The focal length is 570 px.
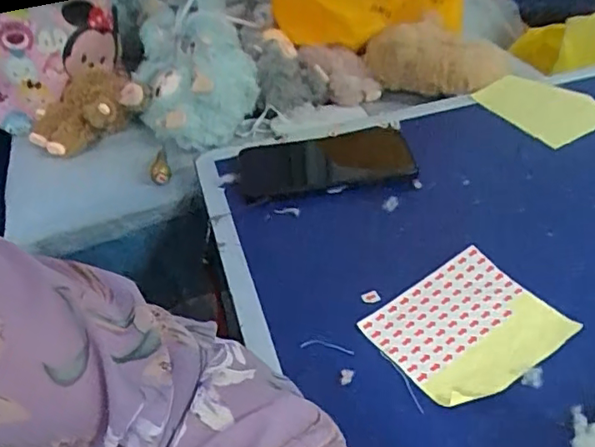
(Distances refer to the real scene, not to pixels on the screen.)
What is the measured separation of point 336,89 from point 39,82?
33.9cm

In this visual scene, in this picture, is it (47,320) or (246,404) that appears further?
(246,404)

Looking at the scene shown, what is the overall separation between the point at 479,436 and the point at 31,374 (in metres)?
0.250

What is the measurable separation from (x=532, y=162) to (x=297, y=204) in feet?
0.723

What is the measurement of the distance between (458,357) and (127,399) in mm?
222

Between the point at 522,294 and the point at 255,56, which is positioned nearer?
the point at 522,294

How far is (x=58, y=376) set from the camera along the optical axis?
254mm

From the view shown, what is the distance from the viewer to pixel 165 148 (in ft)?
2.060

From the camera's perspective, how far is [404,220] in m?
0.487

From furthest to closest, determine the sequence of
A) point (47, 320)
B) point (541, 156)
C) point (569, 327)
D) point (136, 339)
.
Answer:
point (541, 156)
point (569, 327)
point (136, 339)
point (47, 320)

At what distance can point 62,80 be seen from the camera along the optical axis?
25.32 inches

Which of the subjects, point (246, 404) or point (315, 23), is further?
point (315, 23)

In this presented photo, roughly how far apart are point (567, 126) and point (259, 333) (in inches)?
17.63

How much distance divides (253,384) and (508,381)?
172mm

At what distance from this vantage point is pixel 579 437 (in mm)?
312

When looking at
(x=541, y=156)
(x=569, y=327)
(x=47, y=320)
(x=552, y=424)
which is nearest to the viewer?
(x=47, y=320)

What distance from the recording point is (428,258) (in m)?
0.449

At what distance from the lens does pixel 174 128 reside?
1.989ft

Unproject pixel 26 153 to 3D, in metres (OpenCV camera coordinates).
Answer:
(-0.309, -0.080, 0.646)

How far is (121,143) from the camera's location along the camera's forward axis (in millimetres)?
633

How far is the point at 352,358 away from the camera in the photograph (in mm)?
391

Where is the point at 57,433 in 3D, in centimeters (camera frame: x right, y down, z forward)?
(-11.6, 10.1, 27.4)

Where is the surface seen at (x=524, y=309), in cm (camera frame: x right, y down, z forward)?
(16.5, 6.3, 41.3)
